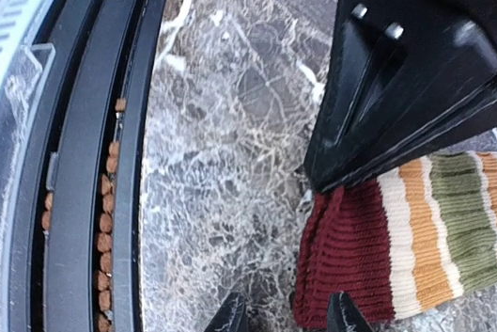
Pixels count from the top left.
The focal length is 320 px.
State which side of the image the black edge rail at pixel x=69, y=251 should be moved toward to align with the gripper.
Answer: right
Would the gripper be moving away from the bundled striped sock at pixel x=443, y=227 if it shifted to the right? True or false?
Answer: False
